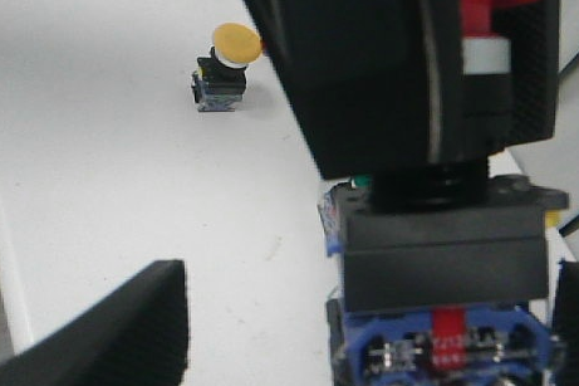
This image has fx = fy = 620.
open gripper how much for the yellow button located at column 238, row 42? Answer: 0.036 meters.
